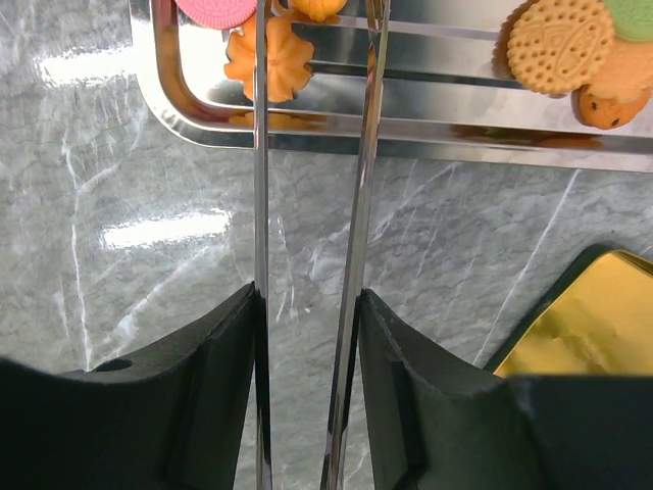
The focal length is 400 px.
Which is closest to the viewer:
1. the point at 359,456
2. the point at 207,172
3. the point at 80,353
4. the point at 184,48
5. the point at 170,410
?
the point at 170,410

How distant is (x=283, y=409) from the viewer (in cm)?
31.1

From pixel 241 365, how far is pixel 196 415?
0.040 metres

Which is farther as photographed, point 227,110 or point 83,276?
point 83,276

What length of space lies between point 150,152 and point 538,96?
22.2 cm

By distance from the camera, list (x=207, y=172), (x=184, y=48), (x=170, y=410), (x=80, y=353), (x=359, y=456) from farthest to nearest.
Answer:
1. (x=359, y=456)
2. (x=80, y=353)
3. (x=207, y=172)
4. (x=184, y=48)
5. (x=170, y=410)

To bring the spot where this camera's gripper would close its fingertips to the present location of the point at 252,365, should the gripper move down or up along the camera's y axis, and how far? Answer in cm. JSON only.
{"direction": "down", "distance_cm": 2.2}

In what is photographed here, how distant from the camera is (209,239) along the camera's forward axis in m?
0.245

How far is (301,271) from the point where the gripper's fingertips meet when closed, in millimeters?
112

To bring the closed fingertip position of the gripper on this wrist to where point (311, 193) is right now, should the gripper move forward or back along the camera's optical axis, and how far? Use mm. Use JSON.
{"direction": "forward", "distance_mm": 90}

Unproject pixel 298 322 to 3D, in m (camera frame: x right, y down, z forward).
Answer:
(-0.018, 0.052, 0.277)

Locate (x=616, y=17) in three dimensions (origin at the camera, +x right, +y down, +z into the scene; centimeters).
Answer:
(14.4, -11.3, 19.5)

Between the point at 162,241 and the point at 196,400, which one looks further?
the point at 162,241

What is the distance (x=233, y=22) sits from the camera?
18.9 centimetres

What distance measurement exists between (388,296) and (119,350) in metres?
0.189

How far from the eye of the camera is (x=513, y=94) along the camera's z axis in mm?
225

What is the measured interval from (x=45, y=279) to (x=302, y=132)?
184 mm

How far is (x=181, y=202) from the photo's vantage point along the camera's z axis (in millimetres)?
234

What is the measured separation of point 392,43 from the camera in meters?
0.208

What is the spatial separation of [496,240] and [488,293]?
41 millimetres

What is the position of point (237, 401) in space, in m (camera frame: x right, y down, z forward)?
(-0.025, 0.044, 0.113)

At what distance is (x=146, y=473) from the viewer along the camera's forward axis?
63 millimetres

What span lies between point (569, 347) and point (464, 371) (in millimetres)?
293

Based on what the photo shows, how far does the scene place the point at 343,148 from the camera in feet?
0.730

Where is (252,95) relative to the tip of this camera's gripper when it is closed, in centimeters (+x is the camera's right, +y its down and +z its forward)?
(-3.2, -9.7, 6.0)

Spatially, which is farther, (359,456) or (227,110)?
(359,456)

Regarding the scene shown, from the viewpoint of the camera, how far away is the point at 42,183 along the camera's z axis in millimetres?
221
